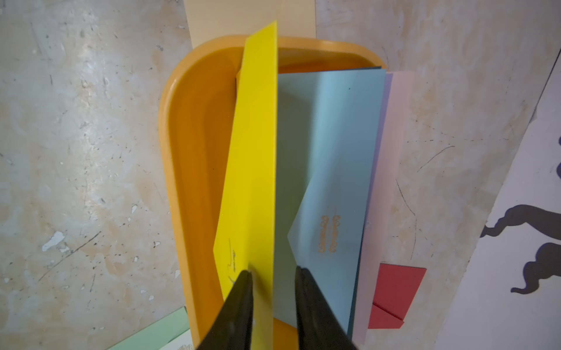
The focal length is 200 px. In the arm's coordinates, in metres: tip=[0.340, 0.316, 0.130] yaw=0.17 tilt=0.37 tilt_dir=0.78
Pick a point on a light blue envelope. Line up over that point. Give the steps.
Light blue envelope: pixel (328, 136)
Spot straight below the gripper: (240, 191)
Error right in the picture ≈ 0.054 m
Error up in the picture ≈ 0.059 m
Picture right, in the arm's axes = (cos(yaw), sin(yaw)) = (cos(0.17), sin(0.17)) = (0.986, 0.169)
Picture up, in the arm's axes = (-sin(yaw), cos(yaw)) = (-0.169, 0.986)
Move = error right × picture right + error up × picture up = 0.054 × (0.986, 0.169) + 0.059 × (-0.169, 0.986) = (0.043, 0.067) m
New position = tip + move = (0.340, 0.316) + (0.043, 0.067) = (0.383, 0.383) m
Distance to move = √(0.043² + 0.067²) = 0.080 m
Lined up to begin with (within 0.02 m)? 0.080 ≥ 0.02, so no
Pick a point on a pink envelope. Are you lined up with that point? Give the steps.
Pink envelope: pixel (391, 152)
Spot straight below the gripper: (240, 191)
Error right in the picture ≈ 0.100 m
Error up in the picture ≈ 0.049 m
Picture right, in the arm's axes = (cos(yaw), sin(yaw)) = (cos(0.17), sin(0.17)) = (0.986, 0.169)
Picture up, in the arm's axes = (-sin(yaw), cos(yaw)) = (-0.169, 0.986)
Move = error right × picture right + error up × picture up = 0.100 × (0.986, 0.169) + 0.049 × (-0.169, 0.986) = (0.090, 0.065) m
New position = tip + move = (0.340, 0.316) + (0.090, 0.065) = (0.430, 0.381) m
Distance to move = √(0.090² + 0.065²) = 0.111 m
Lined up (within 0.02 m)? 0.111 ≥ 0.02, so no
